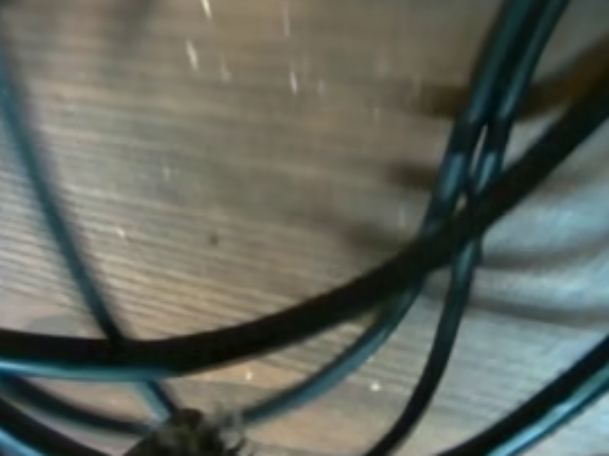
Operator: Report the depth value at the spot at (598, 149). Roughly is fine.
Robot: 10 cm
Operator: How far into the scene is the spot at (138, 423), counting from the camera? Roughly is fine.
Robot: 20 cm
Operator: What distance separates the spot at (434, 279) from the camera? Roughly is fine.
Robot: 13 cm
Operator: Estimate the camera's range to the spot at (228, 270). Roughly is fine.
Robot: 16 cm
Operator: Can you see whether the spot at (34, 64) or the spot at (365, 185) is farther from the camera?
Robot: the spot at (34, 64)
